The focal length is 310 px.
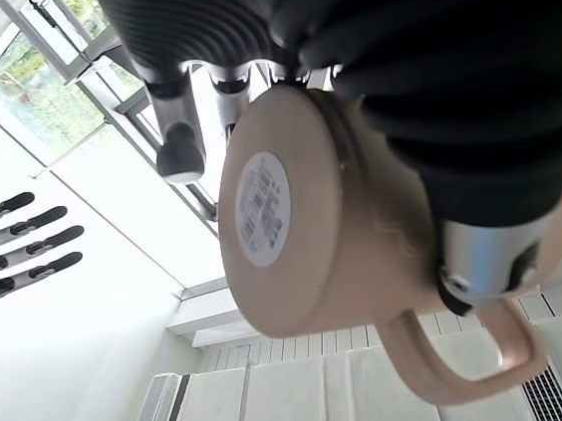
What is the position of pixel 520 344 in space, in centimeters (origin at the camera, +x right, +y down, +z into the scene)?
(8.0, 4.5, 10.2)

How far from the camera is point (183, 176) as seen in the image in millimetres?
123

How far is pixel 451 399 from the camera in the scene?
91mm

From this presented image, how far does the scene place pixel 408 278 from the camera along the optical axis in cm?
8.9

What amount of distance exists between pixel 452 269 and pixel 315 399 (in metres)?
2.059

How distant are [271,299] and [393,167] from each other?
0.051 m

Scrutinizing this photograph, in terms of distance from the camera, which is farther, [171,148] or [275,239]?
[171,148]

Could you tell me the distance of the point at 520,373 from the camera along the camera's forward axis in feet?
0.323

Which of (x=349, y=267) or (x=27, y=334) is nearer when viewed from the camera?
(x=349, y=267)

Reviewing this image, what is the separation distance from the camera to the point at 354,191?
0.255 ft

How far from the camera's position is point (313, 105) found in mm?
82

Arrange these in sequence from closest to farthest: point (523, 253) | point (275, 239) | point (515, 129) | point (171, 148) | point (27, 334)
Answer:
point (515, 129), point (523, 253), point (275, 239), point (171, 148), point (27, 334)

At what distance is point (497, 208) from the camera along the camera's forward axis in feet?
0.204

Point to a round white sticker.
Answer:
(264,209)

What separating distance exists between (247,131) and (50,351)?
110.86 inches

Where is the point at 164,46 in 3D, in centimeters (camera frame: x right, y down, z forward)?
(-3.0, -4.3, 8.5)

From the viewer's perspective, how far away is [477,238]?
0.229 ft
